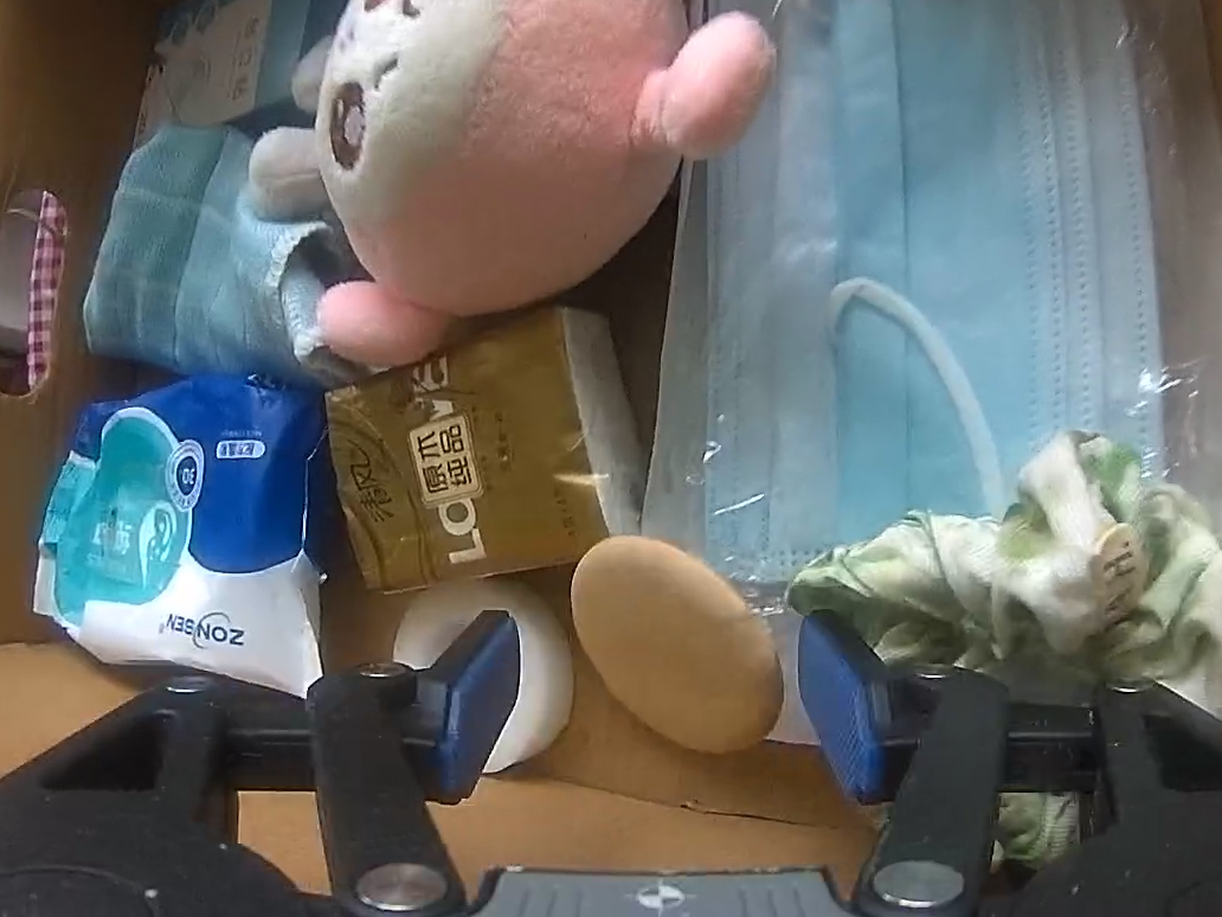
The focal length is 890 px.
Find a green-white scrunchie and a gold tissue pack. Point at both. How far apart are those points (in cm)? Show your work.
Green-white scrunchie: at (1060, 572), depth ~ 11.7 cm
Gold tissue pack: at (480, 478), depth ~ 18.9 cm
Gap in the image plane ~ 9.7 cm
Depth gap = 18.9 - 11.7 = 7.2 cm
Distance = sqrt(gap in the image plane**2 + depth gap**2) = sqrt(9.7**2 + 7.2**2) = 12.1 cm
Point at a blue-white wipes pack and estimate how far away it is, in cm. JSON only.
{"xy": [195, 549], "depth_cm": 21.7}
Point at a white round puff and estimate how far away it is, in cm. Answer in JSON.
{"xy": [544, 671], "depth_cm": 19.5}
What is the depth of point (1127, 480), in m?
0.121
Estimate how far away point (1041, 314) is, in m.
0.154
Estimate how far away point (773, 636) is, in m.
0.164
